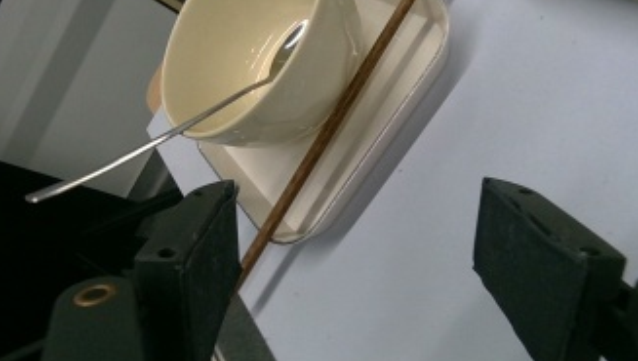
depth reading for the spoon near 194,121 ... 21.7 cm
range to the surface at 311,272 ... 22.7 cm
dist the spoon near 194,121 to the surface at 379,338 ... 13.9 cm
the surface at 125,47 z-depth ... 128.8 cm
